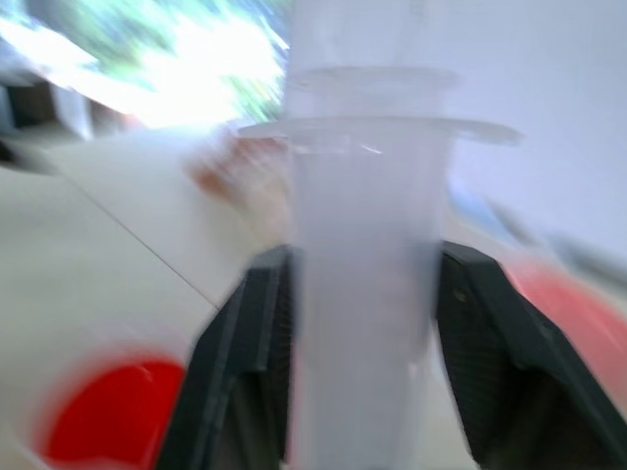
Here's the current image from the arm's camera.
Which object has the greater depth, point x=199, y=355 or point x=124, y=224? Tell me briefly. Point x=124, y=224, I'd say.
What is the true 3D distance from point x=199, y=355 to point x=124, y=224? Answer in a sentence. It comes to 497 mm.
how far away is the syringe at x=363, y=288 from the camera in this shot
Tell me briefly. About 88 mm.
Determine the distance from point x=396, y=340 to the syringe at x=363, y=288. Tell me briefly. Looks like 15 mm.
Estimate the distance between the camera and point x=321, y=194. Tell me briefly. Close to 87 mm.
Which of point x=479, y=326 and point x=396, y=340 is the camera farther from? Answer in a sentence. Point x=396, y=340 is farther.
